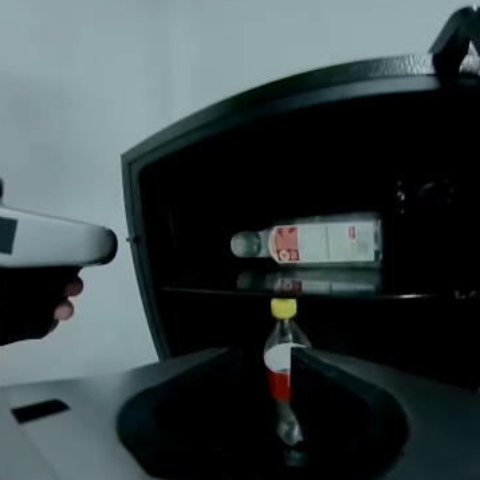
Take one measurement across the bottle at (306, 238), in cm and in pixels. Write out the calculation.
True size: about 5.1 cm
Edges: (306, 219), (306, 264)
Apparent size = 264 - 219 = 45 px
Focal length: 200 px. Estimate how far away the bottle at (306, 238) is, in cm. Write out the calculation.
Depth = focal length * true size / apparent size = 200 * 5.1 / 45 = 22.7 cm
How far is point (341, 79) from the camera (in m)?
0.12
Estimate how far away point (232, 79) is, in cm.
48.0
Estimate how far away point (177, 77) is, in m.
0.51
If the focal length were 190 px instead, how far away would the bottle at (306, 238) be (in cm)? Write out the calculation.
Depth = focal length * true size / apparent size = 190 * 5.1 / 45 = 21.5 cm
